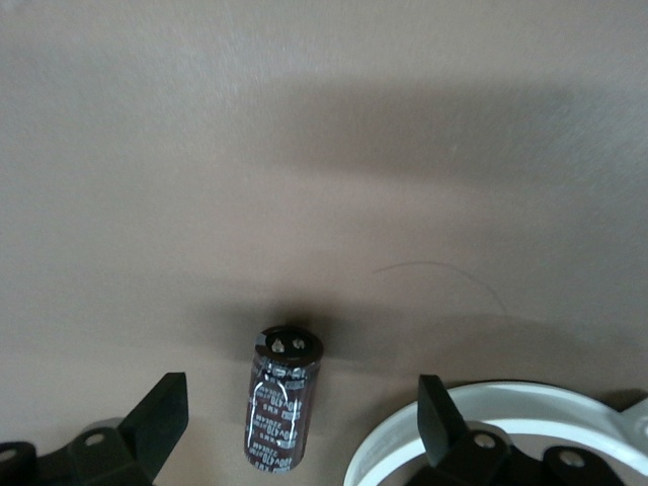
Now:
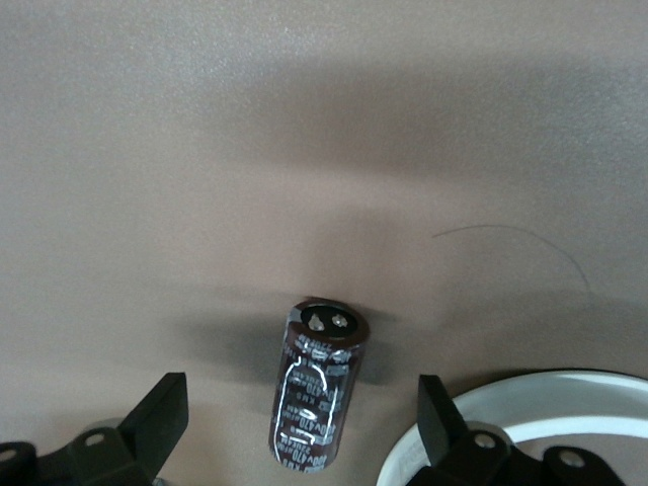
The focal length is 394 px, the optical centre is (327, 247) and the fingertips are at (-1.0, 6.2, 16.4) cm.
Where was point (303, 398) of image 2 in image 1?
[268, 409]
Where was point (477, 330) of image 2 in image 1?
[417, 349]
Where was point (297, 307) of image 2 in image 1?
[264, 332]
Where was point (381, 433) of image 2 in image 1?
[344, 438]
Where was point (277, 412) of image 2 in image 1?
[250, 422]
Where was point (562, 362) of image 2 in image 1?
[491, 375]
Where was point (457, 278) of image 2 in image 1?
[396, 305]
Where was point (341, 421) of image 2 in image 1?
[303, 428]
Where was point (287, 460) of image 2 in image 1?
[258, 462]
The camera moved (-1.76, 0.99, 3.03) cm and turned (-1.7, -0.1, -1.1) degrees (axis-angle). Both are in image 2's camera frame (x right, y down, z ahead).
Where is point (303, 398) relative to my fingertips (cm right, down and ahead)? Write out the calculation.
Same point in image 1: (268, 409)
Lens distortion: small
With the camera's turn undone = (268, 409) rotated by (1.7, 0.1, 1.1) degrees = (266, 394)
Disparity in x = 266 - 303 = -37 px
Pixels from centre = 266 - 327 = -61 px
Depth = (focal length * move right - pixels from centre * move ahead) / disparity = (394 * (-1.76) - (-61) * 3.03) / (-37) = (-693.44 - (-184.83)) / (-37) = -508.61 / (-37) = 13.7 cm
Right of the camera = (x - centre x) * depth / focal length = (303 - 327) * 13.7 / 394 = -0.8 cm
Down from the camera = (y - centre y) * depth / focal length = (398 - 247) * 13.7 / 394 = 5.3 cm
From the fingertips = (right, down, depth) - fingertips = (-0.8, 5.3, 13.7) - (-1.0, 6.2, 16.4) = (0.2, -0.9, -2.7) cm
Between the fingers? maybe
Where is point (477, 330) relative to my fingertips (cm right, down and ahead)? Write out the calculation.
Same point in image 1: (417, 349)
Lens distortion: small
With the camera's turn undone = (417, 349) rotated by (1.7, 0.1, 1.1) degrees = (415, 338)
Disparity in x = 415 - 477 = -62 px
Pixels from centre = 415 - 327 = 88 px
Depth = (focal length * move right - pixels from centre * move ahead) / disparity = (394 * (-1.76) - 88 * 3.03) / (-62) = (-693.44 - 266.64) / (-62) = -960.08 / (-62) = 15.5 cm
Right of the camera = (x - centre x) * depth / focal length = (477 - 327) * 15.5 / 394 = 5.9 cm
Down from the camera = (y - centre y) * depth / focal length = (330 - 247) * 15.5 / 394 = 3.3 cm
From the fingertips = (right, down, depth) - fingertips = (5.9, 3.3, 15.5) - (-1.0, 6.2, 16.4) = (6.9, -2.9, -0.9) cm
Between the fingers? no
